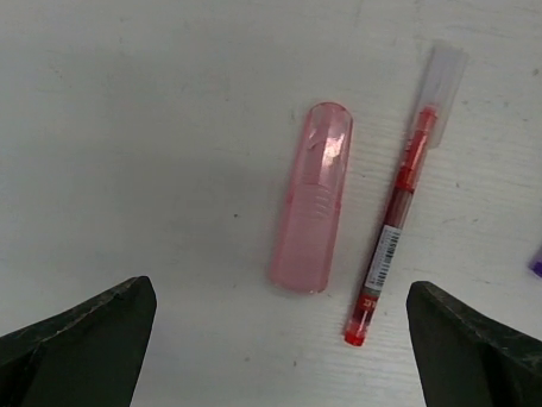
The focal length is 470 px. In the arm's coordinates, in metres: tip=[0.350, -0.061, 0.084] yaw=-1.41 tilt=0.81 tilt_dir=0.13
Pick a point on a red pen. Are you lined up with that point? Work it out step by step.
Red pen: at (396, 227)
Where the gripper would land if lowered straight down: (280, 265)
Offset right in the picture ≈ 0.052 m
Offset up in the picture ≈ 0.017 m
Picture right, in the arm's axes = (cos(yaw), sin(yaw)) = (cos(-1.41), sin(-1.41)) = (0.160, -0.987)
Picture up, in the arm's axes = (-sin(yaw), cos(yaw)) = (0.987, 0.160)
Move = offset right × picture right + offset up × picture up = 0.052 × (0.160, -0.987) + 0.017 × (0.987, 0.160) = (0.025, -0.049) m
New position = tip + move = (0.350, -0.061) + (0.025, -0.049) = (0.375, -0.110) m
Length of the move = √(0.025² + (-0.049)²) = 0.055 m
Lined up (within 0.02 m)? 0.055 ≥ 0.02, so no
